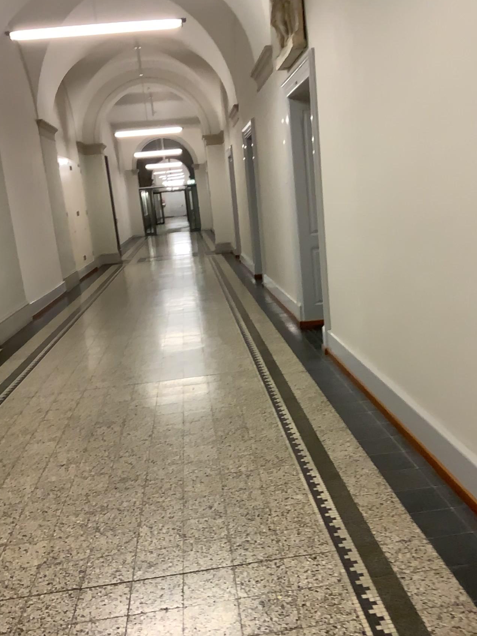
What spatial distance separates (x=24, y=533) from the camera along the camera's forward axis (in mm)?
2781

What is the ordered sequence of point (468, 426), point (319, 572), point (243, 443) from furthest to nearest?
point (243, 443)
point (468, 426)
point (319, 572)

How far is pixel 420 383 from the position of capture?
3259 millimetres

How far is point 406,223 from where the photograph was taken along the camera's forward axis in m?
3.22

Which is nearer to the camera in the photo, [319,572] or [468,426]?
[319,572]

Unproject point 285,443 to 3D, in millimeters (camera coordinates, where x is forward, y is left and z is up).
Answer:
(3469, -273, -724)

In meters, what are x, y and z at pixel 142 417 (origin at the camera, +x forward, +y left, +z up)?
(4.05, 0.65, -0.67)

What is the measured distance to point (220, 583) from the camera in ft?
7.44

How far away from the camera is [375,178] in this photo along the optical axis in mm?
3654

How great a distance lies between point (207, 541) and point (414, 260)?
1.75m

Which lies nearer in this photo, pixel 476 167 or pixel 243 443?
pixel 476 167

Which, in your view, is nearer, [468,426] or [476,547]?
[476,547]

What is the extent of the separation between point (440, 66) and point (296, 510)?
207 centimetres

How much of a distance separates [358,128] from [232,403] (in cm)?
203

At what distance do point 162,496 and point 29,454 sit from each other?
1.11 metres

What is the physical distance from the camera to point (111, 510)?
289cm

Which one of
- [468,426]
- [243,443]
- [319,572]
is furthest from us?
[243,443]

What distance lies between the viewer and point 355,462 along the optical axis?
3149 millimetres

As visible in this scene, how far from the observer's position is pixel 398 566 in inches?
88.9

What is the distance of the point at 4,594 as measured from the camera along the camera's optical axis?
2344mm

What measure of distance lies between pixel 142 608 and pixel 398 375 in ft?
6.82

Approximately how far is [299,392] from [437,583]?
83.9 inches

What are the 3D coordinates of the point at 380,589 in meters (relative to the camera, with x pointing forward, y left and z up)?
(2.14, -0.51, -0.97)
